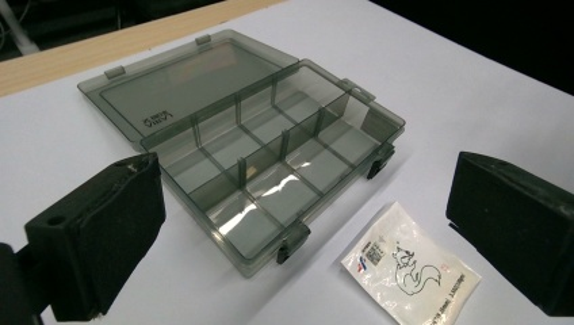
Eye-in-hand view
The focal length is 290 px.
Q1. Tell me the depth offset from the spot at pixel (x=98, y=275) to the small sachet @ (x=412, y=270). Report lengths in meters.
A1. about 0.165 m

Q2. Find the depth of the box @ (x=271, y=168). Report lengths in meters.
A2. about 0.273 m

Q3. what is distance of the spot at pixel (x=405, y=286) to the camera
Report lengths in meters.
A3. about 0.216 m

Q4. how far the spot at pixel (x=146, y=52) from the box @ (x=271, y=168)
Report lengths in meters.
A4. about 0.238 m

